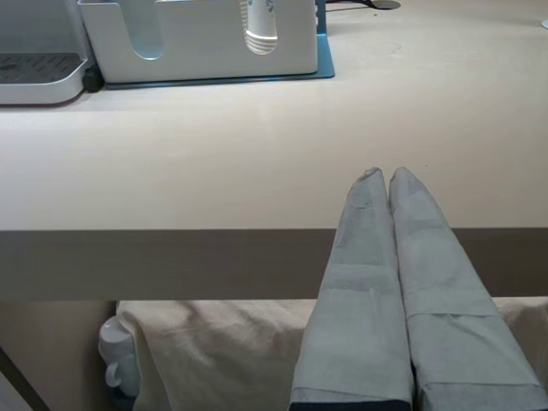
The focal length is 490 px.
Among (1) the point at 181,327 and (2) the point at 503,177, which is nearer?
(2) the point at 503,177

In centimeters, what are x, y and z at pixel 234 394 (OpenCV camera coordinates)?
(-6.1, 29.4, 77.5)

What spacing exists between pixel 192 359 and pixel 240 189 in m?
0.390

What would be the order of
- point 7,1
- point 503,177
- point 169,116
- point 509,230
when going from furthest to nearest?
1. point 7,1
2. point 169,116
3. point 503,177
4. point 509,230

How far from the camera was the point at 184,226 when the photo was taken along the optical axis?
17.22 inches

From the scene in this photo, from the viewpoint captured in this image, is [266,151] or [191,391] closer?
[266,151]

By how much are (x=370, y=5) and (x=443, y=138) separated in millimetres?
454

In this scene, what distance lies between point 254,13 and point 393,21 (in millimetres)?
301

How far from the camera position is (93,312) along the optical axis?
2.570ft

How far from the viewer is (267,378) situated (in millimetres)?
759

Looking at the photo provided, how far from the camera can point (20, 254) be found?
486mm

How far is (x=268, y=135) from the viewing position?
544mm

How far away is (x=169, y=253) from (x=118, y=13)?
1.054ft

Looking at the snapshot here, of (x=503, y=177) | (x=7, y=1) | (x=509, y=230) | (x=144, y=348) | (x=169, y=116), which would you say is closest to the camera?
(x=509, y=230)

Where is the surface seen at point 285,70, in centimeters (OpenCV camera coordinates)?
(1.6, -17.6, 64.8)

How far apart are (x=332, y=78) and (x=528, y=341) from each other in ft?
1.539

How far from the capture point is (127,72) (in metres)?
0.654

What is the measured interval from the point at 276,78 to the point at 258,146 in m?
0.163

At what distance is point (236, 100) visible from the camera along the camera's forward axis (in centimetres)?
61.4

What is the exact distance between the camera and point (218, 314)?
0.758 metres

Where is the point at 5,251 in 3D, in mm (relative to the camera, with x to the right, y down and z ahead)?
(-243, 43, 486)

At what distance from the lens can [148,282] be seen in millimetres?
489

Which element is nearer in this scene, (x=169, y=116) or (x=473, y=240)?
(x=473, y=240)
